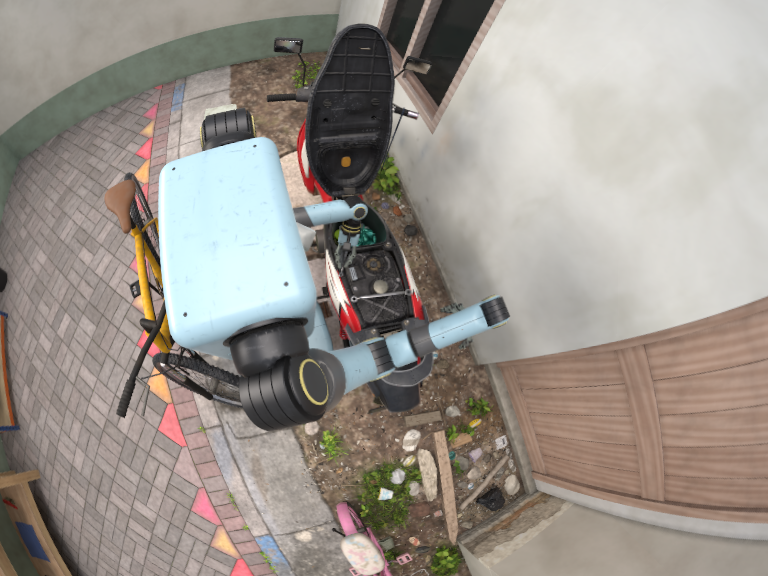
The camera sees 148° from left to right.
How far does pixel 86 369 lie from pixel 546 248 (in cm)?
280.2

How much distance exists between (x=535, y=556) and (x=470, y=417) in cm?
102.7

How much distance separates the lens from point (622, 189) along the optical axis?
0.717 meters

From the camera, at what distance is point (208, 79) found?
2.127 metres

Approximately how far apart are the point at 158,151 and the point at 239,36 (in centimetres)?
143.9

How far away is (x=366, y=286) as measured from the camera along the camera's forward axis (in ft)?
3.684

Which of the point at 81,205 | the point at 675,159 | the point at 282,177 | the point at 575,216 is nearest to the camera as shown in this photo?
the point at 282,177

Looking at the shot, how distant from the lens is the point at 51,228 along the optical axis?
4.487 feet

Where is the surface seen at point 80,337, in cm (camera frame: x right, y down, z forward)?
(-211.7, 34.5, 128.4)

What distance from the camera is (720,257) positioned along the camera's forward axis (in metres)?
0.442

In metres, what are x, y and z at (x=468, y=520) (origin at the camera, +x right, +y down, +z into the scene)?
(0.580, 1.597, 1.554)

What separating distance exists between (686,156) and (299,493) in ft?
7.469

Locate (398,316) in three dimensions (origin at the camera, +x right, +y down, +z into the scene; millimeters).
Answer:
(54, 105, 1097)

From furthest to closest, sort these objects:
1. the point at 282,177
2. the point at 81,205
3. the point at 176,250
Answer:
the point at 81,205, the point at 282,177, the point at 176,250

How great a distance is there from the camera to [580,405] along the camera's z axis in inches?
48.66

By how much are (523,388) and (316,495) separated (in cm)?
142.9

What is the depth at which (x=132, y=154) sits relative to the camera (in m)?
1.735

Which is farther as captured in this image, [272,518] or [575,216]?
[272,518]

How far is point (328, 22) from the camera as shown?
2.199m

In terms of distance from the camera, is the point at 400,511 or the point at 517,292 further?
the point at 400,511

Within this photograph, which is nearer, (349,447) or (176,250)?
(176,250)

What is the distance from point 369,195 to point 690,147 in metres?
1.926

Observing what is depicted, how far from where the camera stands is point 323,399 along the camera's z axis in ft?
1.203
